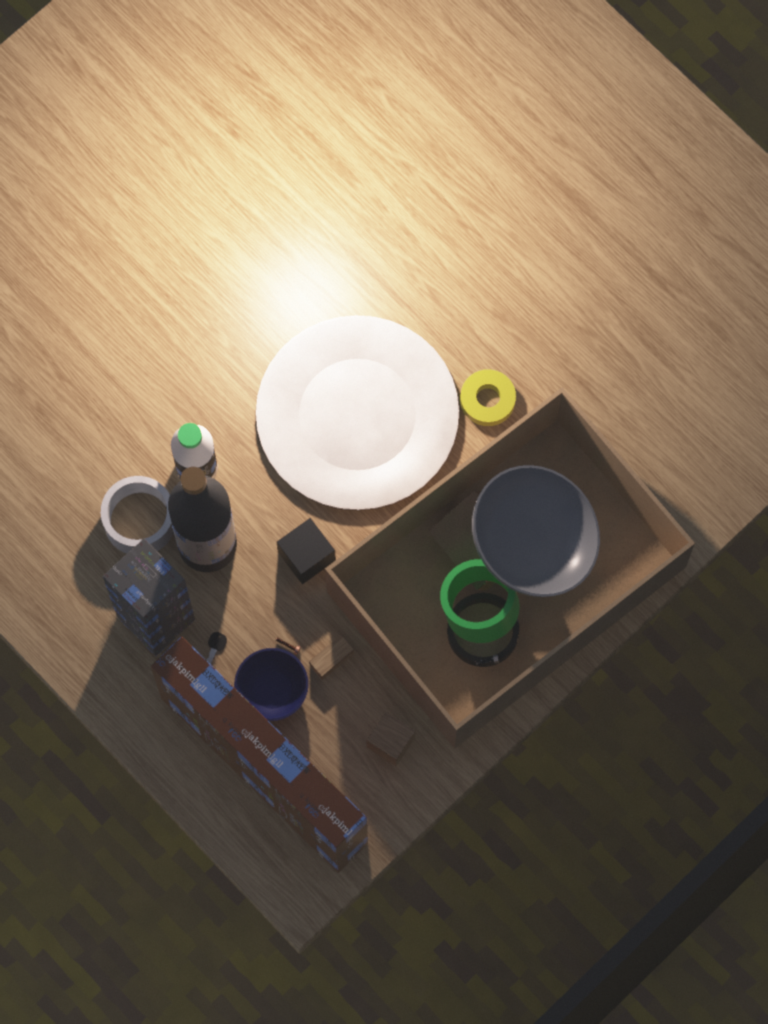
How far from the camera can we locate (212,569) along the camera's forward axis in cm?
397.4

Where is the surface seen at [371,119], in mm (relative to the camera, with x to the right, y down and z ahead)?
(-17, -523, 4152)

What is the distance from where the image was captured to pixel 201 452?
390.6 centimetres

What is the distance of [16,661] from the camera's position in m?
4.73

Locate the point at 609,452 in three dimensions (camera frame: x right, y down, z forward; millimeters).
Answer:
(283, -75, 3915)

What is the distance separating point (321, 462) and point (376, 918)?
0.90 m

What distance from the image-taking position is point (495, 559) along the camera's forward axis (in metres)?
3.87

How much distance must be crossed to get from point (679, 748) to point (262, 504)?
3.217 feet

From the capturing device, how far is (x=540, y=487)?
12.814ft

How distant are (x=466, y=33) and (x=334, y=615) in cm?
82.2

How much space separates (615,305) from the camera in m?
4.08

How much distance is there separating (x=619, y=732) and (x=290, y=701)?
90.5 cm

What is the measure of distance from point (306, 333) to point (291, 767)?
631 millimetres

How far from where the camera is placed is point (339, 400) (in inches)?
159.15

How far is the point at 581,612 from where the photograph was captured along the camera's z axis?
3967 mm

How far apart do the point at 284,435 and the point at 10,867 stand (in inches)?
38.71

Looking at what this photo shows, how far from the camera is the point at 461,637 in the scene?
3.90 m

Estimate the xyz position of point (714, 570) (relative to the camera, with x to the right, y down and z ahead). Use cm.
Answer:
(50.6, 8.9, 476.6)
